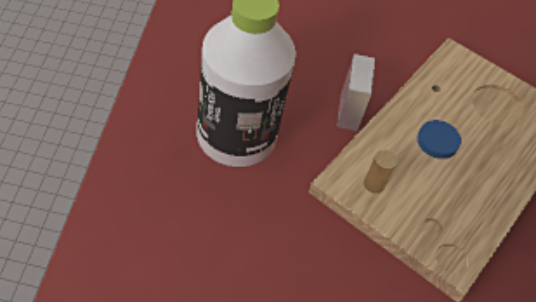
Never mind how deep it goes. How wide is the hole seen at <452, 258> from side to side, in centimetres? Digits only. 2.3
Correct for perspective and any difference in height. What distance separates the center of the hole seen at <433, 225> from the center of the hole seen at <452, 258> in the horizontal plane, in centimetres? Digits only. 2.7
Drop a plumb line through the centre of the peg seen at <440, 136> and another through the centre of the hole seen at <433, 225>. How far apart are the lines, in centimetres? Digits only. 7.8
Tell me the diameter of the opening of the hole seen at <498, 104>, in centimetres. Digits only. 4.3
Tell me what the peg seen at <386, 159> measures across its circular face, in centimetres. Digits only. 1.6
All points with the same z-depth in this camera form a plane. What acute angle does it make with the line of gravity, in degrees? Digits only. 55
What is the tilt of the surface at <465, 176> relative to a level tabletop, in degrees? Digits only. 0
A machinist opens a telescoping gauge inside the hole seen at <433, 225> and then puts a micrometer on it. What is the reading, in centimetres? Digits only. 1.3
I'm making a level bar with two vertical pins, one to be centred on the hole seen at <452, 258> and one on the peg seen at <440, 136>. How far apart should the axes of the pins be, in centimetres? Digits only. 10.2
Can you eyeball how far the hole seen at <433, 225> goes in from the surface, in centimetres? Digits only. 0.5
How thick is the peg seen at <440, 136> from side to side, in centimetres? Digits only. 3.3
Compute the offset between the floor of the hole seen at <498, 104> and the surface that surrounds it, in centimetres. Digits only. 0.4
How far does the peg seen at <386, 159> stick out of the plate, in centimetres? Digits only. 3.5
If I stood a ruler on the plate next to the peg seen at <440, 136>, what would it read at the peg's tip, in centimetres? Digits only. 0.7
